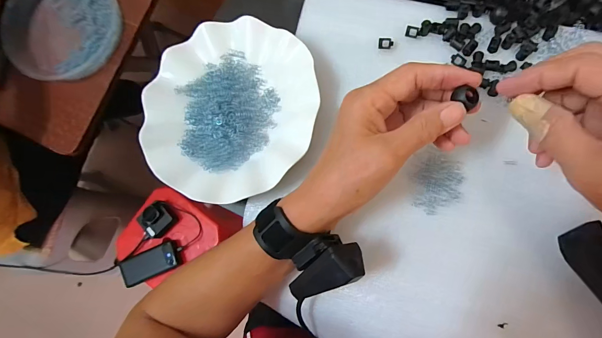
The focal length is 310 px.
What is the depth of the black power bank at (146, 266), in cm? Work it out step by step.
Edge pixels: (121, 276), (179, 251)
True span: about 16.2 cm
Span in the image = sqrt((179 - 121)^2 + (276 - 251)^2) = 63 px
Depth = focal length * true span / span in the image = 310 * 16.2 / 63 = 79.7 cm
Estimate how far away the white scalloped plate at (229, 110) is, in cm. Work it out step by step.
Edge pixels: (229, 22), (229, 203)
True span: about 18.2 cm
Span in the image = 203 - 22 = 181 px
Depth = focal length * true span / span in the image = 310 * 18.2 / 181 = 31.2 cm
